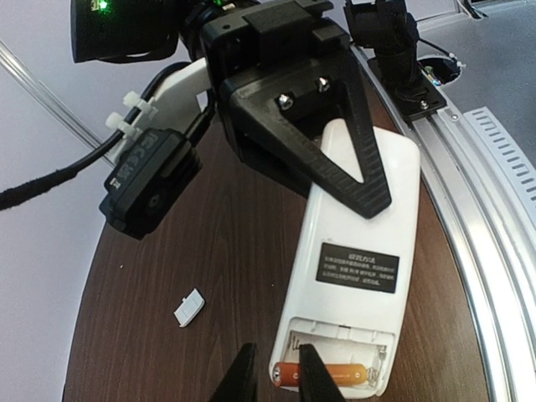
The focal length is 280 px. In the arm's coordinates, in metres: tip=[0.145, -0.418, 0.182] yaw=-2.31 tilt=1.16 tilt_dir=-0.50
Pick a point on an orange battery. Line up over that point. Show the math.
Orange battery: pixel (345, 374)
Spot straight below the gripper: (295, 359)
Offset right in the image ≈ 0.015 m
Offset up in the image ≈ -0.006 m
Image right, in the arm's axes = (cos(yaw), sin(yaw)) = (cos(-2.31), sin(-2.31)) = (-0.674, -0.739)
Image up, in the arm's axes = (-sin(yaw), cos(yaw)) = (0.739, -0.674)
Move = offset right * image right + offset up * image up = 0.015 * (-0.674, -0.739) + (-0.006) * (0.739, -0.674) = (-0.015, -0.007) m
New position = tip + move = (0.145, -0.418) + (-0.015, -0.007) = (0.130, -0.425) m
Distance to move = sqrt((-0.015)^2 + (-0.007)^2) = 0.017 m
Lined up already (within 0.02 m)? 0.017 < 0.02, so yes
